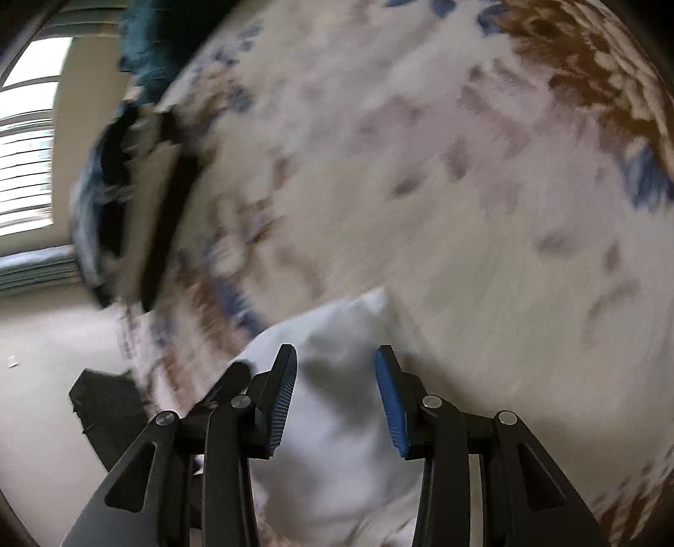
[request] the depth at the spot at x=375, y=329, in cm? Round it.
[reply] 14 cm
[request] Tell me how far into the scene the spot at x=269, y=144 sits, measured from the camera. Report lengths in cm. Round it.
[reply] 18 cm
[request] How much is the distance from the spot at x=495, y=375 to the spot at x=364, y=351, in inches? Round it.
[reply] 3 in
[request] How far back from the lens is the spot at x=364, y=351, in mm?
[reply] 138 mm
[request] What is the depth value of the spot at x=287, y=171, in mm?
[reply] 168 mm
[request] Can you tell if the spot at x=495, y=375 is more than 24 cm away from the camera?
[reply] no
